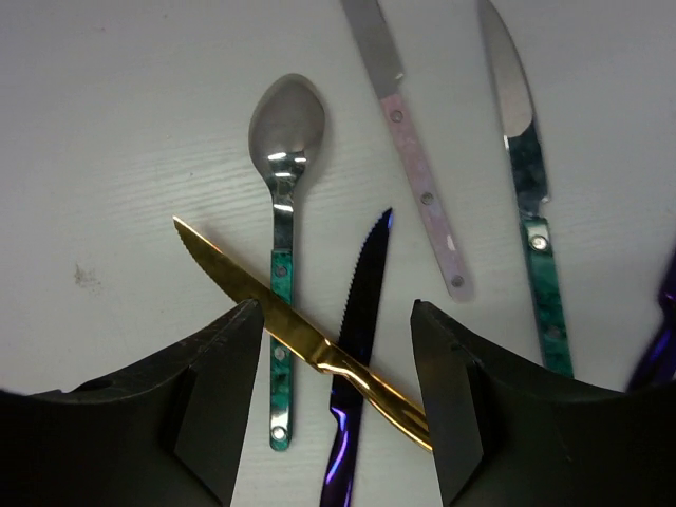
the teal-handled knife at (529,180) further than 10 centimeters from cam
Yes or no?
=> Yes
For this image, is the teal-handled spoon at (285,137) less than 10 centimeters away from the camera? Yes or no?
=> No
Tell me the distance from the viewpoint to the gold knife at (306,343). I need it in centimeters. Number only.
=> 22.6
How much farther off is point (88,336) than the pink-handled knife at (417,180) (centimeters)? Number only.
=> 4.0
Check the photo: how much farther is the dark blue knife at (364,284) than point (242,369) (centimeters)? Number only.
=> 10.6
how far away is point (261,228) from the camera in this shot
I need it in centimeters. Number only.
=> 23.7
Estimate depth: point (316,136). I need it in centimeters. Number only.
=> 22.2
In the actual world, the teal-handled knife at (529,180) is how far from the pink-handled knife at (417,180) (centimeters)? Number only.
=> 5.6
